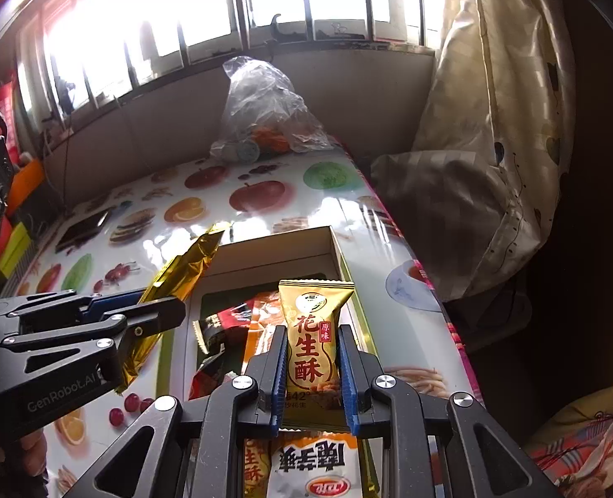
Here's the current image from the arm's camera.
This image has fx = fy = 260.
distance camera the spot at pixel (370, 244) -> The spot at pixel (370, 244) sits about 25.8 cm away.
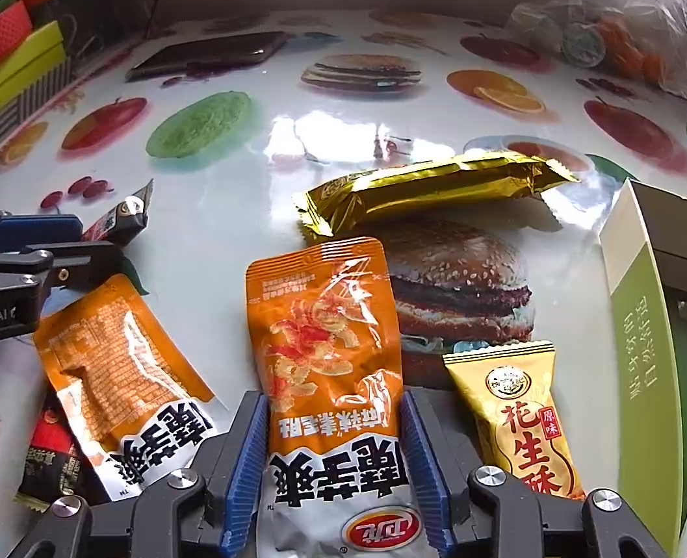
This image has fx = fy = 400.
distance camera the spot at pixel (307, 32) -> The spot at pixel (307, 32) sits about 37.6 cm away.
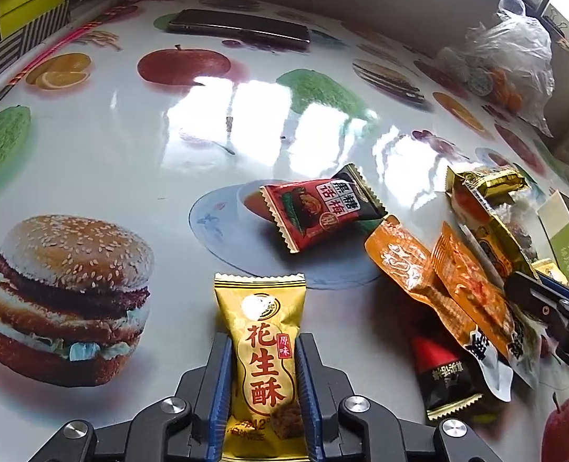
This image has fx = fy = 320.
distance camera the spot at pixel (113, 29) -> The spot at pixel (113, 29) sits about 28.5 cm away.
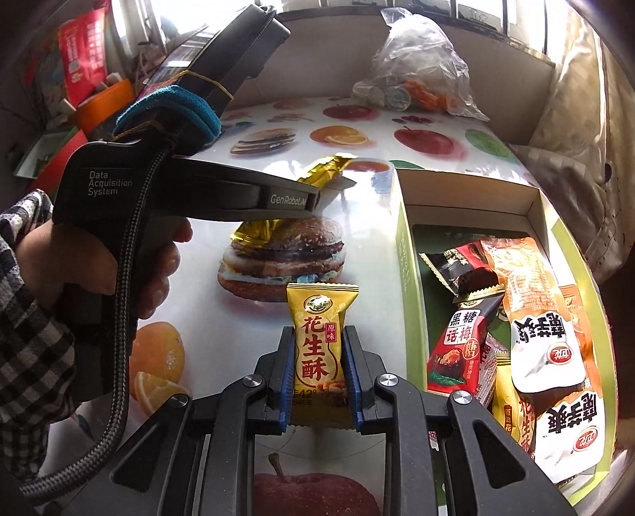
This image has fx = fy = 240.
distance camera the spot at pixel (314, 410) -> The spot at pixel (314, 410) sits about 9.1 cm away.
